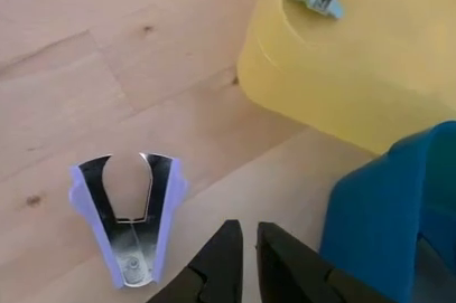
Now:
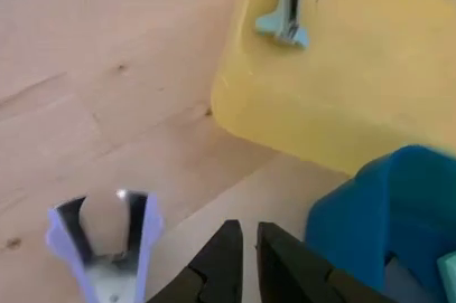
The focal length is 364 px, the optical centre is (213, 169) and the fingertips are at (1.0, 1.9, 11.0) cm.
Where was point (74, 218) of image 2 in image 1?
[97, 178]
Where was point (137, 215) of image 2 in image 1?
[159, 181]
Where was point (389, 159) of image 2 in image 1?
[429, 133]
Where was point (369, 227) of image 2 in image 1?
[403, 203]
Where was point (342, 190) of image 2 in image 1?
[371, 167]
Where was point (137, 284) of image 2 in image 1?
[157, 251]
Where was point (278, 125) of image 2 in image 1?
[306, 98]
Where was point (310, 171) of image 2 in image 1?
[337, 147]
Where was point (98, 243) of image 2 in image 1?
[119, 206]
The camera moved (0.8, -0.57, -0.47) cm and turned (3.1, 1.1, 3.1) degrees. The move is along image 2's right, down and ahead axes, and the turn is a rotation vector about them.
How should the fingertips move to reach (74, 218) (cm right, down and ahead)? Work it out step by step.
In image 1: (97, 178)
Lens distortion: small
With the camera's turn undone = (97, 178) rotated by (-3.1, -1.1, -3.1) degrees = (90, 204)
Parallax in x = 90 − 74 = 16 px
Pixels from centre = 90 − 213 = -123 px
Depth = (focal length × move right − pixels from centre × move ahead) ÷ parallax = (364 × 0.8 − (-123) × (-0.47)) ÷ 16 = (291.2 − 57.81) ÷ 16 = 233.39 ÷ 16 = 14.6 cm
Right of the camera = (x − centre x) × depth ÷ focal length = (74 − 213) × 14.6 ÷ 364 = -5.6 cm
Down from the camera = (y − centre y) × depth ÷ focal length = (218 − 169) × 14.6 ÷ 364 = 2.0 cm
From the fingertips = (right, down, depth) − fingertips = (-5.6, 2.0, 14.6) − (1.0, 1.9, 11.0) = (-6.6, 0.1, 3.6) cm
Between the fingers? no
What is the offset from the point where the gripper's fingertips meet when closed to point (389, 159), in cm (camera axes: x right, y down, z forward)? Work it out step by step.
In image 1: (429, 133)
Lens distortion: small
With the camera's turn undone = (429, 133) rotated by (-3.1, -1.1, -3.1) degrees = (417, 142)
Parallax in x = 417 − 389 = 28 px
Pixels from centre = 417 − 213 = 204 px
Depth = (focal length × move right − pixels from centre × move ahead) ÷ parallax = (364 × 0.8 − 204 × (-0.47)) ÷ 28 = (291.2 − (-95.88)) ÷ 28 = 387.08 ÷ 28 = 13.8 cm
Right of the camera = (x − centre x) × depth ÷ focal length = (389 − 213) × 13.8 ÷ 364 = 6.7 cm
Down from the camera = (y − centre y) × depth ÷ focal length = (159 − 169) × 13.8 ÷ 364 = -0.4 cm
From the fingertips = (right, down, depth) − fingertips = (6.7, -0.4, 13.8) − (1.0, 1.9, 11.0) = (5.7, -2.3, 2.8) cm
Between the fingers? no
